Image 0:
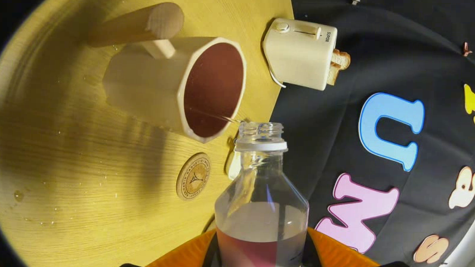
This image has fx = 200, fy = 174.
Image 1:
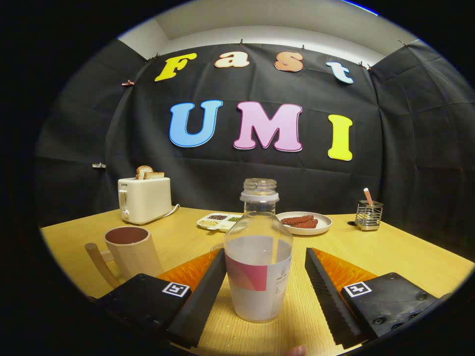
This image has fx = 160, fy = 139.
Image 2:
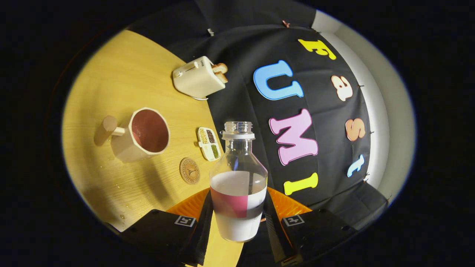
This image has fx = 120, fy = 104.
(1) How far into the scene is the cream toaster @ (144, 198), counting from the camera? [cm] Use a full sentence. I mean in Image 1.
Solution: The cream toaster @ (144, 198) lies at roughly 47.6 cm from the camera.
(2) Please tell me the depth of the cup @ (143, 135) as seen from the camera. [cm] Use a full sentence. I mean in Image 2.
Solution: The camera sees the cup @ (143, 135) at a depth of 15.9 cm.
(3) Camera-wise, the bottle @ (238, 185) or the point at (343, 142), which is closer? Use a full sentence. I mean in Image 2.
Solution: In the comparison between the bottle @ (238, 185) and the point at (343, 142), the closer to the camera is the bottle @ (238, 185).
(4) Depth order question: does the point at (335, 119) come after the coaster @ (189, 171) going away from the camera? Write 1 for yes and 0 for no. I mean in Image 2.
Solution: 1
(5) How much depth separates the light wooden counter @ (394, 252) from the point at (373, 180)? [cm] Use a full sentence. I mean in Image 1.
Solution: The depth of the point at (373, 180) exceeds that of the light wooden counter @ (394, 252) by 47.4 cm.
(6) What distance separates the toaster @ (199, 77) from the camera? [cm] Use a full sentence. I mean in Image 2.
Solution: Along the camera's viewing axis, the toaster @ (199, 77) is 36.6 cm out.
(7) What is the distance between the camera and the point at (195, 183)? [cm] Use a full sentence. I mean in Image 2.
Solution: As far as I can tell, the point at (195, 183) is 29.1 cm from the camera.
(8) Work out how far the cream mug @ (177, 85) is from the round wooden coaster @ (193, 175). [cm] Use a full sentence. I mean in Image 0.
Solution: A straight line from the cream mug @ (177, 85) to the round wooden coaster @ (193, 175) would be 21.5 cm long.
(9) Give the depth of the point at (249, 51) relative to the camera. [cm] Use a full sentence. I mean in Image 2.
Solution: Relative to the camera, the point at (249, 51) sits at a depth of 67.4 cm.
